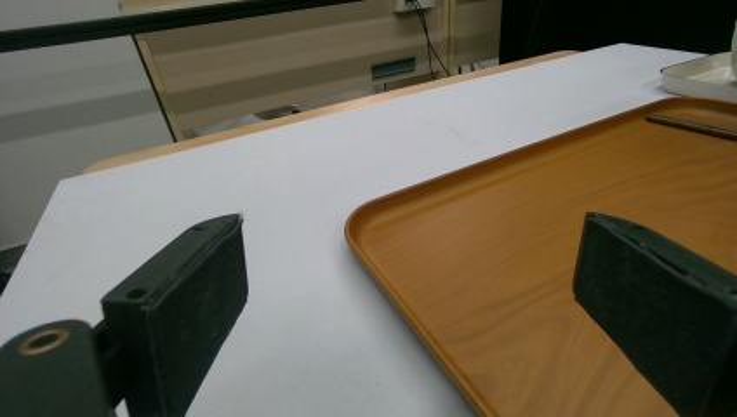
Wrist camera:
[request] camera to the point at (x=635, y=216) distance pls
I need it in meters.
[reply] ~0.234 meters
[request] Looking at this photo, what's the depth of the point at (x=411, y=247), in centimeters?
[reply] ~23.0 centimeters
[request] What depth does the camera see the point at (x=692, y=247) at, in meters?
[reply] ~0.206 meters
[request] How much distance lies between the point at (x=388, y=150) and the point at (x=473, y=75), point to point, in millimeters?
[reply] ~328 millimeters
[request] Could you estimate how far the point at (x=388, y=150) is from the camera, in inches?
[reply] ~14.0 inches
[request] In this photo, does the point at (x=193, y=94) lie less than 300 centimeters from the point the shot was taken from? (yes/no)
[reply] Yes
